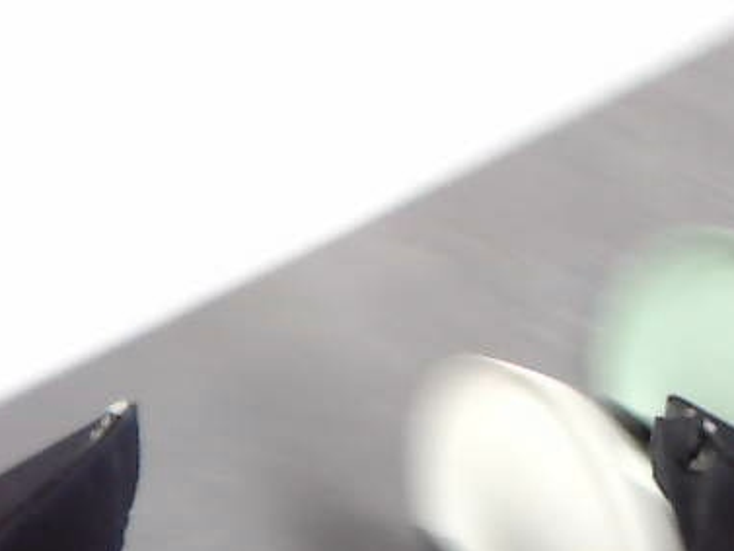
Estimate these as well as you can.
What's the distance between the cream plate at pixel (551, 544) and the spot at (2, 413)? Tell me briefly.
=> About 540 mm, straight-line.
What's the distance between the spot at (419, 487) and the spot at (382, 121)? Tell me briefly.
=> About 403 mm, straight-line.
What's the distance between the spot at (330, 59) and the spot at (71, 536)? Tell me briefly.
=> About 778 mm, straight-line.
